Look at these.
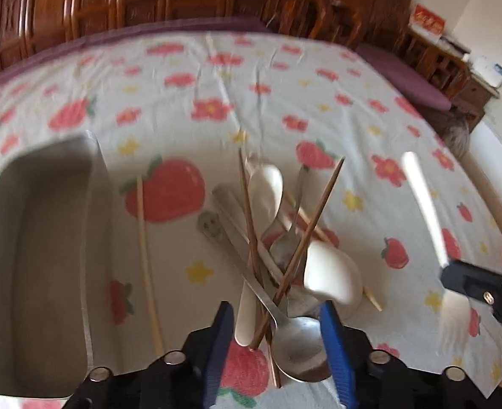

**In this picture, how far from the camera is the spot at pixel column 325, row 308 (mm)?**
106

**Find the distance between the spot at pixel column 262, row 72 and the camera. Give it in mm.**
416

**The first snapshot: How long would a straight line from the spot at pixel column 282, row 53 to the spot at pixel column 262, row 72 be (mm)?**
130

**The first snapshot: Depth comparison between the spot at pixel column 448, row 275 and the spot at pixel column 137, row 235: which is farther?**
spot at pixel column 137, row 235

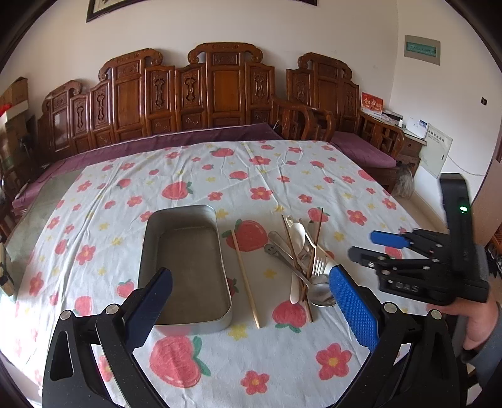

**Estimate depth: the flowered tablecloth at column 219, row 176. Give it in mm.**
518

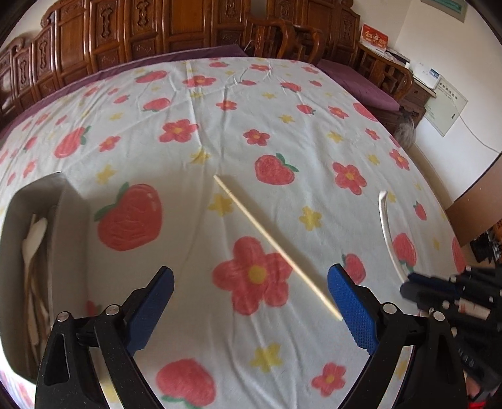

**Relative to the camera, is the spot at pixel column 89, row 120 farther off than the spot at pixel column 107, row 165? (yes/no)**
yes

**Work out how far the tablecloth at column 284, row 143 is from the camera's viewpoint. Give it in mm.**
266

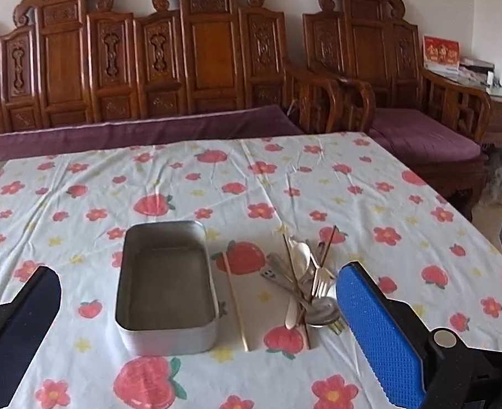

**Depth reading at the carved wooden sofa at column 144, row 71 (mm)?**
1391

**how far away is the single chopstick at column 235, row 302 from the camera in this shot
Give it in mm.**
459

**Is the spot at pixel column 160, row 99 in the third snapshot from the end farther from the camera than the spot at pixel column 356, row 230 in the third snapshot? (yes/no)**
yes

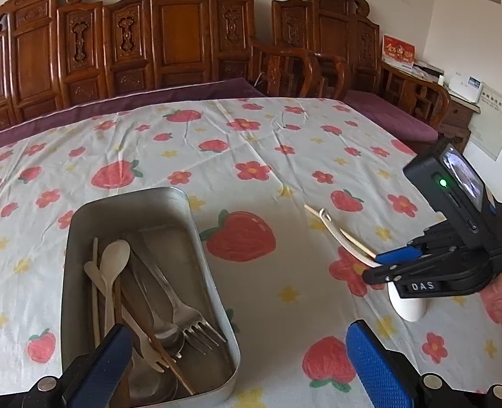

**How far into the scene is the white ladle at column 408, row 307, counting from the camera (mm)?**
238

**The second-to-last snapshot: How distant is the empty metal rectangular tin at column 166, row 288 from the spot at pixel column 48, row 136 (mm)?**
1152

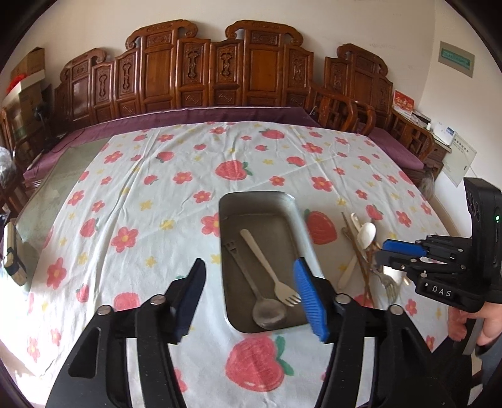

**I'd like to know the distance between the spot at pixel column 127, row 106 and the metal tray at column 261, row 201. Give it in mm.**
1324

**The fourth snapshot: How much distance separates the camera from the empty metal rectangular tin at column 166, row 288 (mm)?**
473

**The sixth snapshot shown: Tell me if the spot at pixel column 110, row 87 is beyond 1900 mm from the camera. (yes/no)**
no

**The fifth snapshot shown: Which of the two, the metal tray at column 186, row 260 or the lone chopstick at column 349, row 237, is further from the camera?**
lone chopstick

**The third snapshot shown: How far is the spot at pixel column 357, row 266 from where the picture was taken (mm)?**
180

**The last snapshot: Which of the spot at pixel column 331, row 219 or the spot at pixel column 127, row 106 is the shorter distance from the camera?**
spot at pixel column 331, row 219

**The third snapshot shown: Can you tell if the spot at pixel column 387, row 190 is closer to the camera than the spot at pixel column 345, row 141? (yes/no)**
yes

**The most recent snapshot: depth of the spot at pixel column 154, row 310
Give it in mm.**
69

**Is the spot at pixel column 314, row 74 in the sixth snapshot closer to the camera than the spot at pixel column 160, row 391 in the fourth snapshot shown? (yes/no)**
no

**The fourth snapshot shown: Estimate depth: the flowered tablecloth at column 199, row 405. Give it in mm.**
326

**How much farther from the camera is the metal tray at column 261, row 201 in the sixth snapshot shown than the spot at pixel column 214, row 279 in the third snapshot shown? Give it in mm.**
164

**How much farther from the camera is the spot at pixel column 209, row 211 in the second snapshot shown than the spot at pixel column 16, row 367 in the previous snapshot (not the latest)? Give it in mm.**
187

